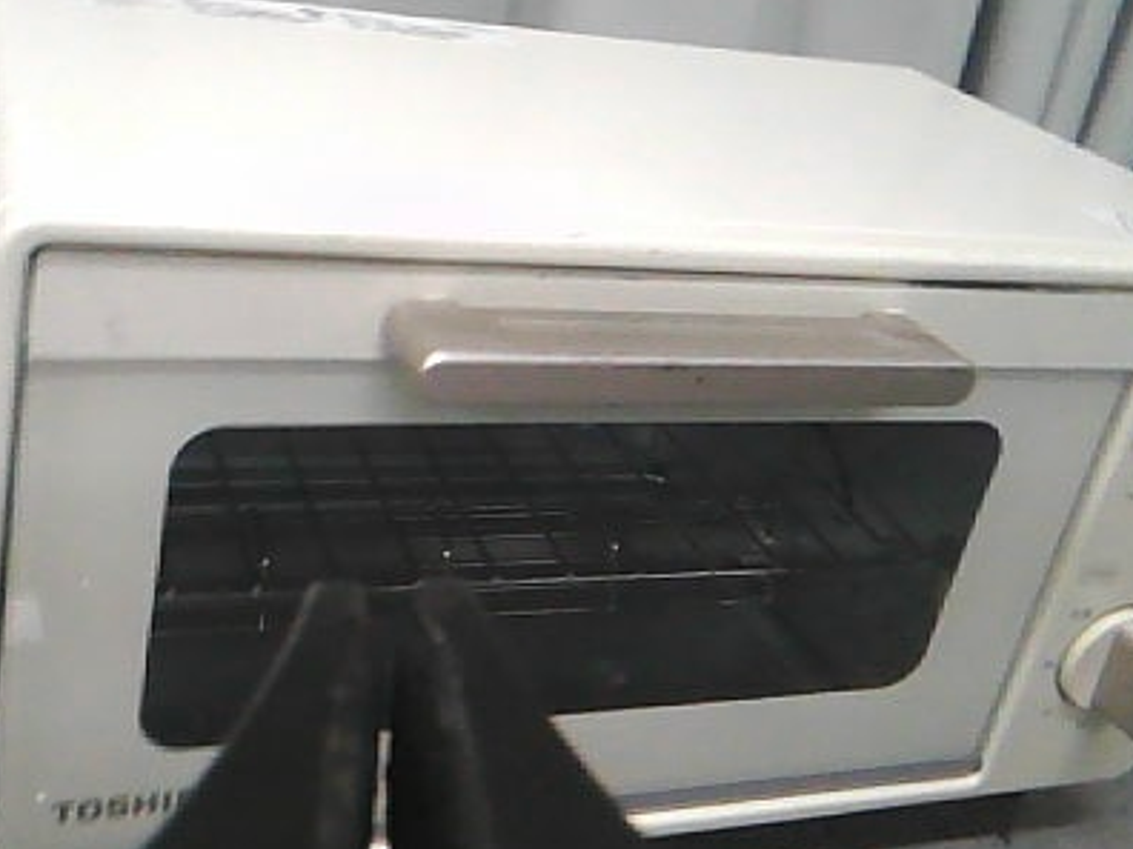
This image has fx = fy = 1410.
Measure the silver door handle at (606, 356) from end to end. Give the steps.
Real size ≈ 13.3 cm
Endpoints: (389, 351), (970, 366)
Size in the image = sqrt((970 - 389)^2 + (366 - 351)^2) = 581 px
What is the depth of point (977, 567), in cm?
39.1
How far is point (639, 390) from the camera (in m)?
0.301
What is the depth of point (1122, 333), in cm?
36.2
